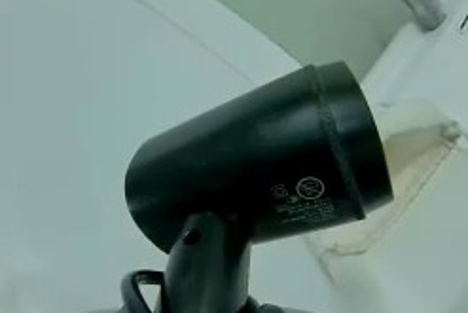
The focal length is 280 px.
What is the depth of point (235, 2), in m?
0.689
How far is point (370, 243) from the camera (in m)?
0.309
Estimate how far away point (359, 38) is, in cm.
65.8
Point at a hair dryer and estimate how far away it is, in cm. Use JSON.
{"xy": [260, 175], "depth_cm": 10.9}
